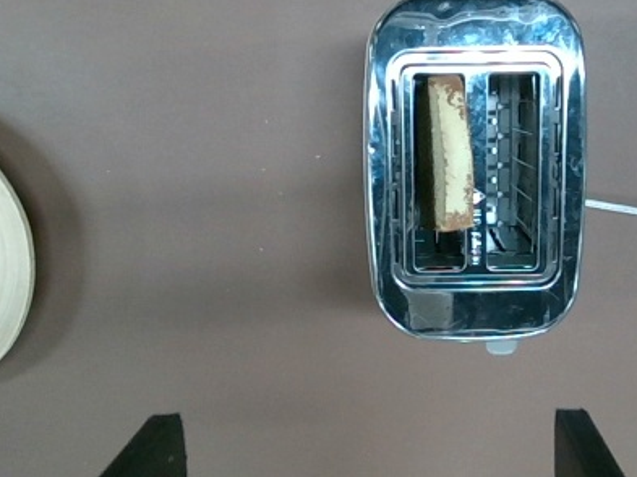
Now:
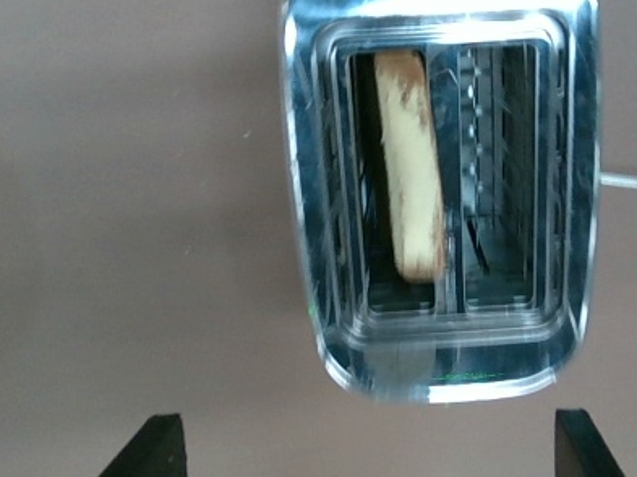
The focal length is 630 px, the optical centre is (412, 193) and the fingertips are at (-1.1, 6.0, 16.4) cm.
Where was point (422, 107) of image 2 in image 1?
[461, 104]
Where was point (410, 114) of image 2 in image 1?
[454, 107]
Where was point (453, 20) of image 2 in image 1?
[484, 54]
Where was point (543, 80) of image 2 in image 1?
[546, 98]
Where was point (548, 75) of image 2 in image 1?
[549, 95]
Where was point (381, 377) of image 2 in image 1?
[421, 316]
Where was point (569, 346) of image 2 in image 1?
[565, 304]
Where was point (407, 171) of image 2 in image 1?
[450, 144]
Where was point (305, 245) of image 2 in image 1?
[372, 210]
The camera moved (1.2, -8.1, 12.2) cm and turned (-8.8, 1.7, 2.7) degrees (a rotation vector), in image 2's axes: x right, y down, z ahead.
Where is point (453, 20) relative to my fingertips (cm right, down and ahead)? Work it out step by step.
Same point in image 1: (484, 54)
Lens distortion: small
With the camera's turn undone = (484, 54) rotated by (8.8, -1.7, -2.7) degrees = (459, -54)
Disparity in y = -54 − 20 = -74 px
Pixels from centre = -54 − 193 = -247 px
Depth = (focal length × move down − pixels from centre × move ahead) ÷ disparity = (630 × (-8.1) − (-247) × 12.2) ÷ (-74) = (-5103 − (-3013.4)) ÷ (-74) = -2089.6 ÷ (-74) = 28.2 cm
Right of the camera = (x − centre x) × depth ÷ focal length = (453 − 412) × 28.2 ÷ 630 = 1.8 cm
Down from the camera = (y − centre y) × depth ÷ focal length = (20 − 193) × 28.2 ÷ 630 = -7.7 cm
Offset = (right, down, depth) − fingertips = (1.8, -7.7, 28.2) − (-1.1, 6.0, 16.4) = (2.9, -13.7, 11.8) cm
Is that point where the fingertips would close? no
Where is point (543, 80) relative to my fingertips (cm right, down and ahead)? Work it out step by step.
Same point in image 1: (546, 98)
Lens distortion: small
With the camera's turn undone = (546, 98) rotated by (8.8, -1.7, -2.7) degrees = (524, -9)
Disparity in y = -9 − 80 = -89 px
Pixels from centre = -9 − 193 = -202 px
Depth = (focal length × move down − pixels from centre × move ahead) ÷ disparity = (630 × (-8.1) − (-202) × 12.2) ÷ (-89) = (-5103 − (-2464.4)) ÷ (-89) = -2638.6 ÷ (-89) = 29.6 cm
Right of the camera = (x − centre x) × depth ÷ focal length = (543 − 412) × 29.6 ÷ 630 = 6.2 cm
Down from the camera = (y − centre y) × depth ÷ focal length = (80 − 193) × 29.6 ÷ 630 = -5.3 cm
Offset = (right, down, depth) − fingertips = (6.2, -5.3, 29.6) − (-1.1, 6.0, 16.4) = (7.3, -11.3, 13.2) cm
Is that point where the fingertips would close? no
